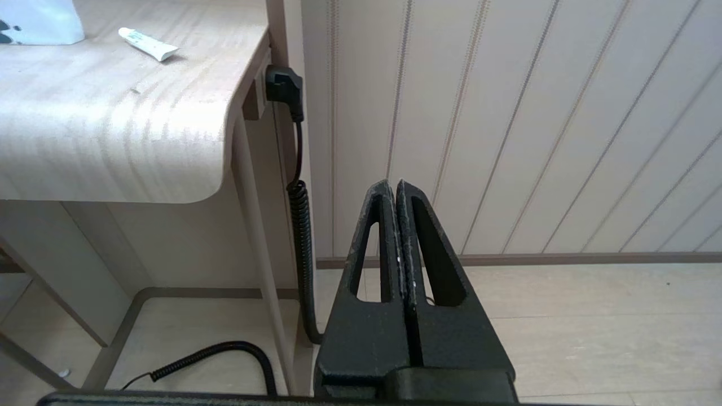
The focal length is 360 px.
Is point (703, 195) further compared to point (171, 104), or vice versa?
point (703, 195)

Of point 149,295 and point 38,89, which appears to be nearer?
point 38,89

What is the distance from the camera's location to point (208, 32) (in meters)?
0.343

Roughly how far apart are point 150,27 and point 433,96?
49.0cm

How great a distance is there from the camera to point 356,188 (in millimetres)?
861

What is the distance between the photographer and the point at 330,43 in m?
0.625

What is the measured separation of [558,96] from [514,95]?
0.089m

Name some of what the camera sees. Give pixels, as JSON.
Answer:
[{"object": "black coiled cable", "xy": [299, 225]}]

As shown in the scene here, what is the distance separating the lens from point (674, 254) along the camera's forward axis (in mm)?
1054

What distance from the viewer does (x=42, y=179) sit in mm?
249

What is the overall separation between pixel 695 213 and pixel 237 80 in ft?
3.907

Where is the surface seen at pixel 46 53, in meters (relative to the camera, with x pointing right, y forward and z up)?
(-0.269, 0.305, 0.126)

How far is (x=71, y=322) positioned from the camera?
0.954 m

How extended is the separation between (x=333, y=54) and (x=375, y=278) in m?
0.655

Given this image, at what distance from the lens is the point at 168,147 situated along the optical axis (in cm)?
23.4

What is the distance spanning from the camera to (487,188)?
0.876 m

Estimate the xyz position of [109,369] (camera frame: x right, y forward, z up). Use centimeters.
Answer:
(-62.6, 88.1, -41.3)

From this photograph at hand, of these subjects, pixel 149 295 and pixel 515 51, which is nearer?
pixel 515 51
